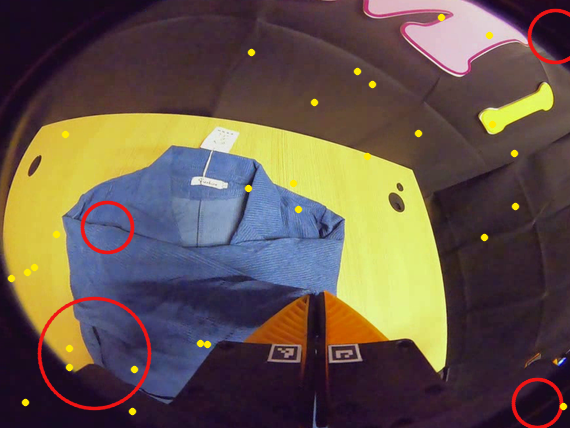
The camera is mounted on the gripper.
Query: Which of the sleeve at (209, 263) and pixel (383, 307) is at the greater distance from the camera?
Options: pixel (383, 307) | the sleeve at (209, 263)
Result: pixel (383, 307)
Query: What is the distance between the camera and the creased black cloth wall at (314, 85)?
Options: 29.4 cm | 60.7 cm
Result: 29.4 cm
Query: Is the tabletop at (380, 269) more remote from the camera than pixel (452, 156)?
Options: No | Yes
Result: No
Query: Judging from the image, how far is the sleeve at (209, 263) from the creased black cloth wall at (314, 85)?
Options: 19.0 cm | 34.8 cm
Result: 34.8 cm
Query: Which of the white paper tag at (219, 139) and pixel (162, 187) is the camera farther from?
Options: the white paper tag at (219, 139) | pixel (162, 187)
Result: the white paper tag at (219, 139)
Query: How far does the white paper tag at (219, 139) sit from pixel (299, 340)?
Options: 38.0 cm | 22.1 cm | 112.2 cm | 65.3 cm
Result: 38.0 cm
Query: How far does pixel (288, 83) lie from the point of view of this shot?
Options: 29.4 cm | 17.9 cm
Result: 29.4 cm
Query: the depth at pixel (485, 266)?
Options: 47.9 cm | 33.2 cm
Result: 47.9 cm
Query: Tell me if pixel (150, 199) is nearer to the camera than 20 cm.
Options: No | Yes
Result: No
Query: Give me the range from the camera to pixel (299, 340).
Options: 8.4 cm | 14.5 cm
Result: 8.4 cm
